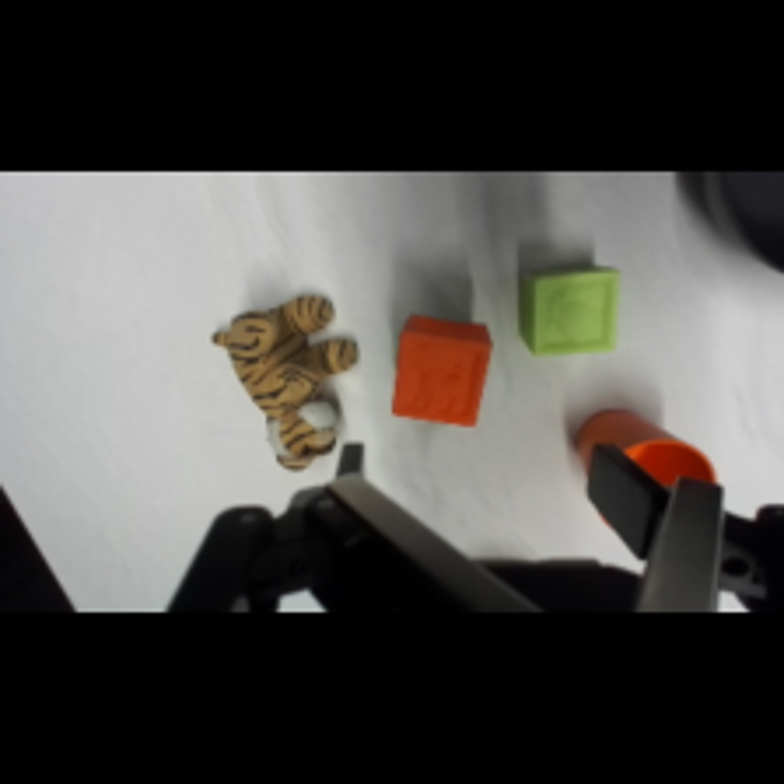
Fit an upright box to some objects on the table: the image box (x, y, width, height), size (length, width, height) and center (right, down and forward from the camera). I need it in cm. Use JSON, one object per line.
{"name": "green block", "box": [522, 270, 98, 87], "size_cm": [5.9, 5.8, 4.9], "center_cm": [12.4, -6.0, 31.0]}
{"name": "red block", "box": [392, 315, 102, 112], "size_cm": [6.9, 6.3, 6.2], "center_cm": [3.8, -2.1, 32.6]}
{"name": "tiger plush toy", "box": [214, 298, 143, 171], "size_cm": [12.2, 8.2, 7.5], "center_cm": [-6.8, -0.9, 33.5]}

